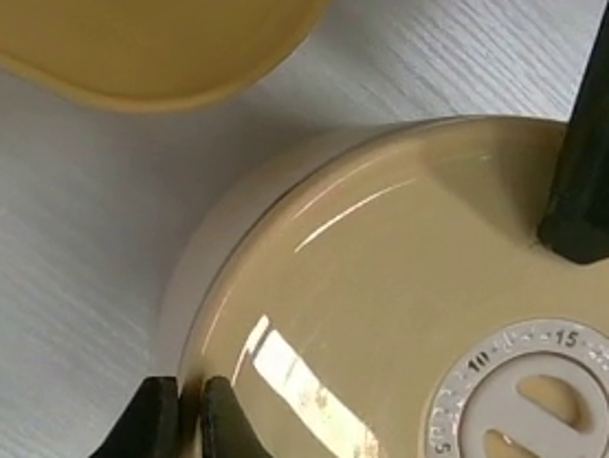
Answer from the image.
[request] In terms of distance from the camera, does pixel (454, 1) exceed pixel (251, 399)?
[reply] yes
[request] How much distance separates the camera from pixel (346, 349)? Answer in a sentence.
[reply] It's about 15.1 cm away.
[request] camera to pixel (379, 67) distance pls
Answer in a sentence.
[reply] I'd estimate 21.7 cm.
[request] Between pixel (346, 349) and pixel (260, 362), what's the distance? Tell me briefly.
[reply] Close to 1.5 cm.
